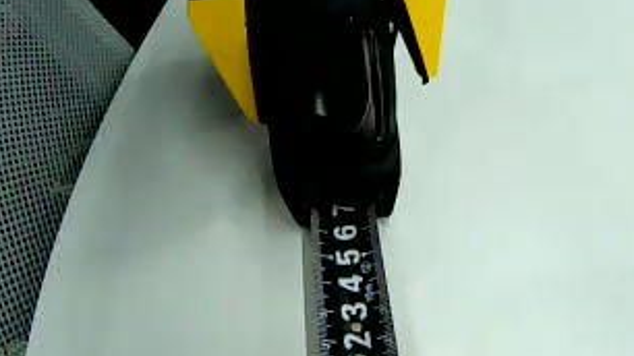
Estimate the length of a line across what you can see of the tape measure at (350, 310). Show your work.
Real span ~ 2.3 cm
Opposite edges: (315, 313), (390, 308)
Apparent span = sqrt((390 - 315)**2 + (313 - 308)**2) = 75 px
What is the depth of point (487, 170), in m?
0.184
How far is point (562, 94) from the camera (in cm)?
21.6
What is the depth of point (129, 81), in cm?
24.7
